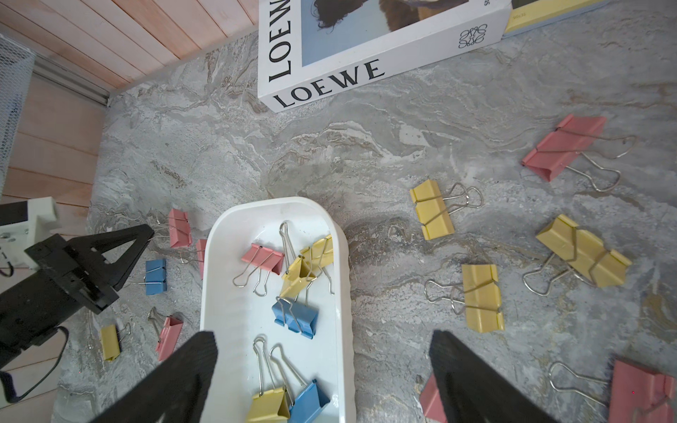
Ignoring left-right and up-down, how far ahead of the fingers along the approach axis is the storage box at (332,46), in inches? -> 10.2 inches
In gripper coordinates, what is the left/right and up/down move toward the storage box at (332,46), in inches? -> 0.3 inches right / 4.8 inches up
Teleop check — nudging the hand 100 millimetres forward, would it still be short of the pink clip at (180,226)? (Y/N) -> Y
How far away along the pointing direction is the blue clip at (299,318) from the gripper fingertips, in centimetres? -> 12.0 centimetres
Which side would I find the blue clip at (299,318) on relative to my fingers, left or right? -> left
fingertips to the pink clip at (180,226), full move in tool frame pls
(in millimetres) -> 225 millimetres left / 98 millimetres down / 249 millimetres forward
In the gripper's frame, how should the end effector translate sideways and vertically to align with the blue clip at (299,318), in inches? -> 1.1 inches left / 5.1 inches down
